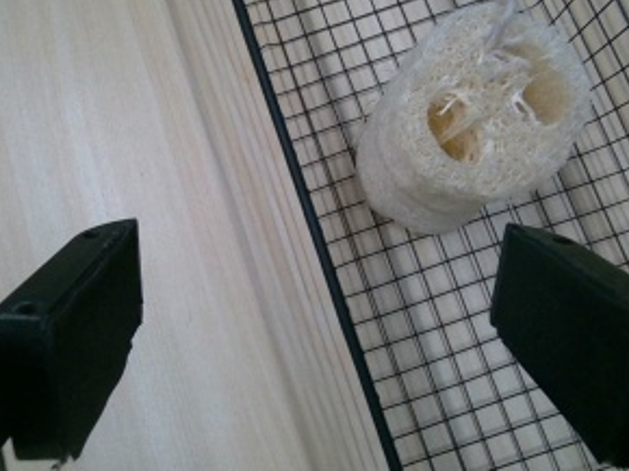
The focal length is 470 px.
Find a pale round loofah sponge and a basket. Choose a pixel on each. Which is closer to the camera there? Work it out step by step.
Pale round loofah sponge: pixel (480, 116), depth ≈ 14.8 cm
Basket: pixel (337, 9), depth ≈ 24.3 cm
Comparison: 14.8 < 24.3
Answer: pale round loofah sponge
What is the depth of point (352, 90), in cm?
23.7
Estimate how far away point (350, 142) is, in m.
0.233
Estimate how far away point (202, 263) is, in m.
0.230
